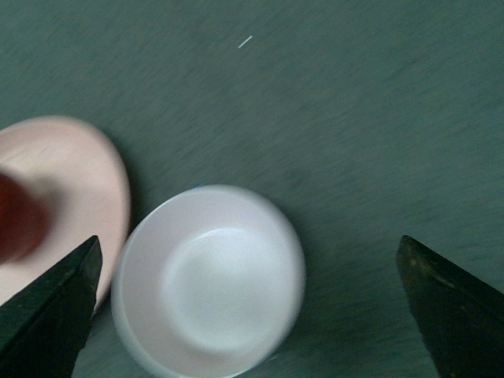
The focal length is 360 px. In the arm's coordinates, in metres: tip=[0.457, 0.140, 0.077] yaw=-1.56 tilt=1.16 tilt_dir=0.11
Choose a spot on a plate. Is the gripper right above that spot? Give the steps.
Plate: pixel (58, 155)
Where the gripper would land: (279, 350)
Error right in the image ≈ -0.198 m
Error up in the image ≈ 0.175 m
Image right, in the arm's axes = (cos(yaw), sin(yaw)) = (cos(-1.56), sin(-1.56)) = (0.011, -1.000)
Image up, in the arm's axes = (-sin(yaw), cos(yaw)) = (1.000, 0.011)
Move = error right × image right + error up × image up = -0.198 × (0.011, -1.000) + 0.175 × (1.000, 0.011) = (0.173, 0.200) m
New position = tip + move = (0.457, 0.140) + (0.173, 0.200) = (0.630, 0.340) m
Distance to move = √(0.173² + 0.200²) = 0.264 m
Lined up (within 0.02 m)? 0.264 ≥ 0.02, so no
